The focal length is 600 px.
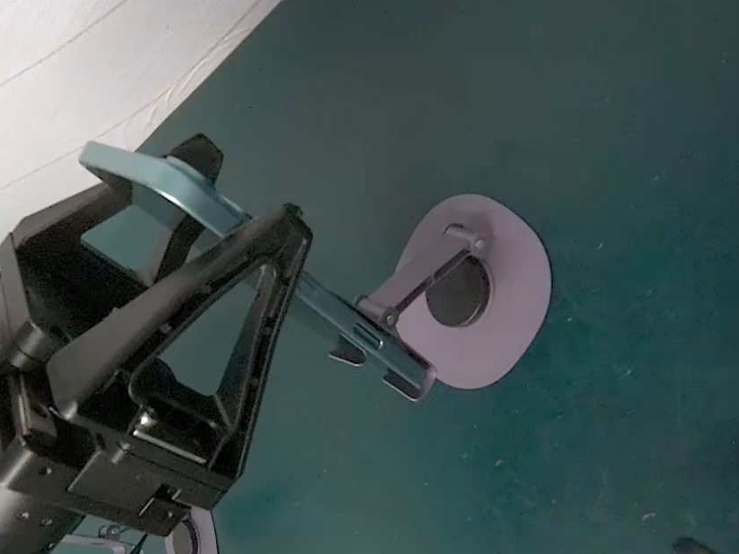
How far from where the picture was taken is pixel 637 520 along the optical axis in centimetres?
24.6

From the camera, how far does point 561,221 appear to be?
0.908ft

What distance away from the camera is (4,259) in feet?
0.664

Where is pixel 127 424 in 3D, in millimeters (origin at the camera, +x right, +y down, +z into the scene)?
(-68, 39, 157)

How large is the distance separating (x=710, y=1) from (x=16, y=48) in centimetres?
41.6

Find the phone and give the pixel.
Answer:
(159, 196)

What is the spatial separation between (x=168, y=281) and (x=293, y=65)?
275 millimetres

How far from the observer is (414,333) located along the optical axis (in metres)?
0.321

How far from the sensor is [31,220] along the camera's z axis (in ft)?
0.689

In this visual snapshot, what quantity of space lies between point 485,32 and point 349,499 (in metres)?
0.241

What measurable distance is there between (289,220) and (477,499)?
18.0cm

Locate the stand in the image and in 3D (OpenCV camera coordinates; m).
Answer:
(484,298), at (0.051, 0.011, 0.294)

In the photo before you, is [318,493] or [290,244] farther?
[318,493]

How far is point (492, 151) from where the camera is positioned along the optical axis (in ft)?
0.991

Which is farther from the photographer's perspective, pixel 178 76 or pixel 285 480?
pixel 178 76

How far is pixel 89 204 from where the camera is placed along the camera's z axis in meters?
0.203

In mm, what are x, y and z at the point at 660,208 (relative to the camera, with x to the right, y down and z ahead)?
(106, -22, 252)

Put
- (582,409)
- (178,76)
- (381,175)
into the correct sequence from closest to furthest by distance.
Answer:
(582,409) → (381,175) → (178,76)

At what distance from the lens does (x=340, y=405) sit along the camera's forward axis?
14.02 inches
